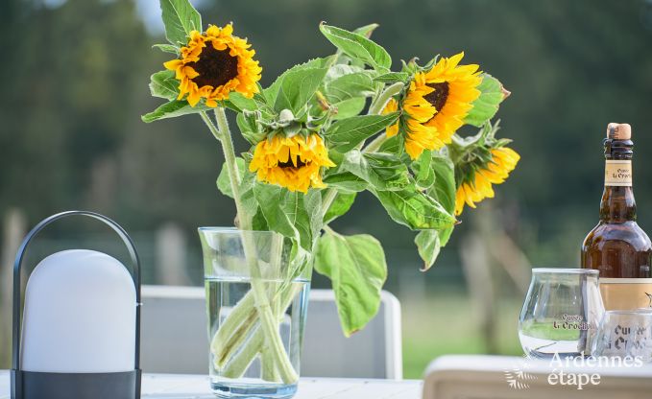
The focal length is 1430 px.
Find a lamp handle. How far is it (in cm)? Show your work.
Location: (19, 263)
Endpoints: (13, 316), (127, 234)
Size in the image = sqrt((127 - 13)**2 + (316 - 234)**2) = 140 px
True size ~ 15.7 cm
Distance = focal length * true size / size in the image = 1430 * 15.7 / 140 = 160.4 cm
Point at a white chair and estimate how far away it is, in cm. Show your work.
Location: (321, 336)
Endpoints: (142, 328), (399, 345)
Size in the image = sqrt((399 - 142)**2 + (345 - 328)**2) = 258 px
True size ~ 43.0 cm
Distance = focal length * true size / size in the image = 1430 * 43.0 / 258 = 238.3 cm
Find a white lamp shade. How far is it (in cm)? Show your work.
Location: (79, 315)
Endpoints: (69, 372), (90, 250)
Size in the image = sqrt((90 - 69)**2 + (372 - 250)**2) = 124 px
True size ~ 13.8 cm
Distance = focal length * true size / size in the image = 1430 * 13.8 / 124 = 159.1 cm
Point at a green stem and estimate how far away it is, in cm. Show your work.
Location: (252, 254)
Endpoints: (215, 108), (286, 383)
Size in the image = sqrt((286 - 215)**2 + (383 - 108)**2) = 284 px
True size ~ 33.4 cm
Distance = focal length * true size / size in the image = 1430 * 33.4 / 284 = 168.2 cm
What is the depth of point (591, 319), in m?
1.588
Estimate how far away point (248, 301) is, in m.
1.701
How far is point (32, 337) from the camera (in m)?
1.595
